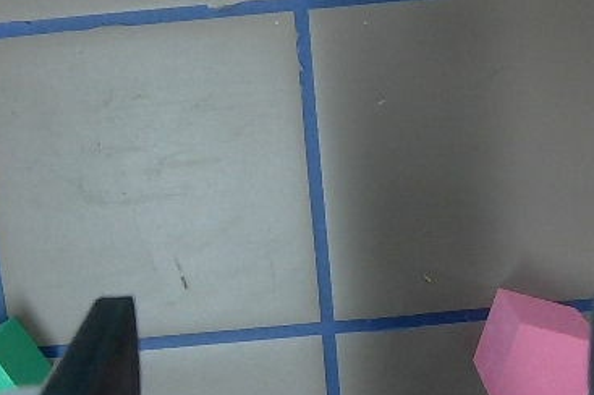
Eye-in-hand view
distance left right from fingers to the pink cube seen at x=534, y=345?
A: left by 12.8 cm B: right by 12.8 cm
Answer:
B: right by 12.8 cm
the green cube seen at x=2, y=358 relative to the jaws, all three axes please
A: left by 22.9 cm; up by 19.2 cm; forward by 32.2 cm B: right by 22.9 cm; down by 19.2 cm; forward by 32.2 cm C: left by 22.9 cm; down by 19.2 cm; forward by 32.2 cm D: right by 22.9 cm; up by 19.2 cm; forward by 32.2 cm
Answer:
C: left by 22.9 cm; down by 19.2 cm; forward by 32.2 cm
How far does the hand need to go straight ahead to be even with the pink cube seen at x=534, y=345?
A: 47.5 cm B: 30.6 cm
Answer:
B: 30.6 cm
